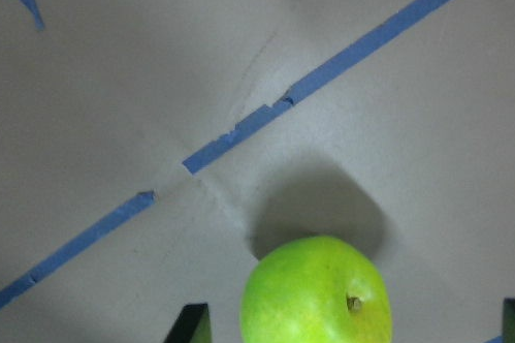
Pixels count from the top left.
To center on the apple, the arm must translate left.
